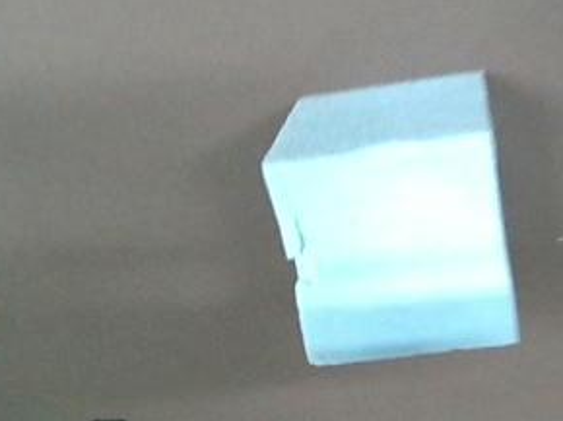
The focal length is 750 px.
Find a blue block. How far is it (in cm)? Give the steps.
Location: (377, 173)
Edge pixels: (282, 234), (500, 207)
Apparent size = √((500 - 282)² + (234 - 207)²) = 220 px
Real size ≈ 5.5 cm
Depth = focal length × real size / apparent size = 750 × 5.5 / 220 = 18.8 cm
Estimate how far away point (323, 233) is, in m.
0.191
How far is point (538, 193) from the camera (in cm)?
24.8
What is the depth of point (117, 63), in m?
0.235
